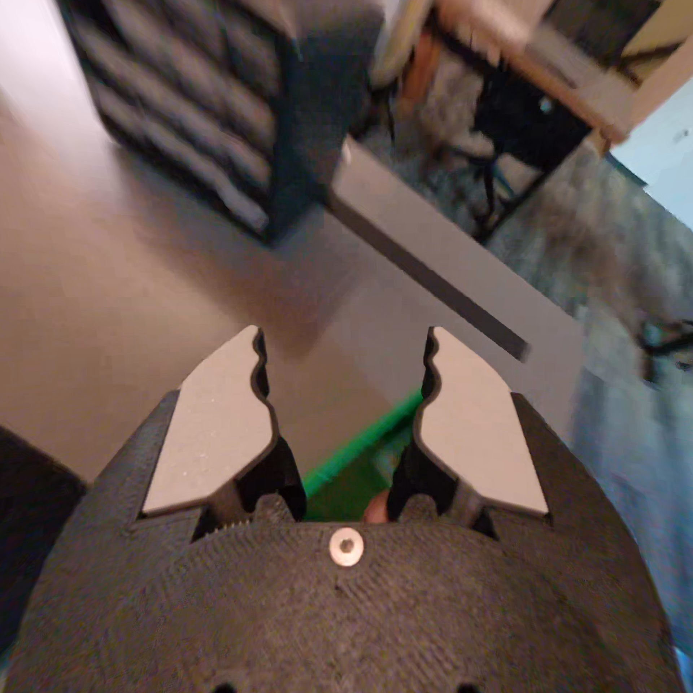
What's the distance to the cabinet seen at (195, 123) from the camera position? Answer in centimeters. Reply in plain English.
The distance between the lens and the cabinet seen at (195, 123) is 30.1 cm.

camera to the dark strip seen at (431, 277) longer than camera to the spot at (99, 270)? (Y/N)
Y

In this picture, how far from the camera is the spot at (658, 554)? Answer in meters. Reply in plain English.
From the viewpoint of this photo, the spot at (658, 554) is 1.238 m away.

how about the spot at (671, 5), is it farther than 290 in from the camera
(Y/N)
N

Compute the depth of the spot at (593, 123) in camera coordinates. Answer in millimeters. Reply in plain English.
Measured from the camera, the spot at (593, 123) is 1104 mm away.

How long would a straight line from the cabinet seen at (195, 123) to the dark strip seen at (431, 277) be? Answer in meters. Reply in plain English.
The distance separating the cabinet seen at (195, 123) and the dark strip seen at (431, 277) is roughly 0.361 m.

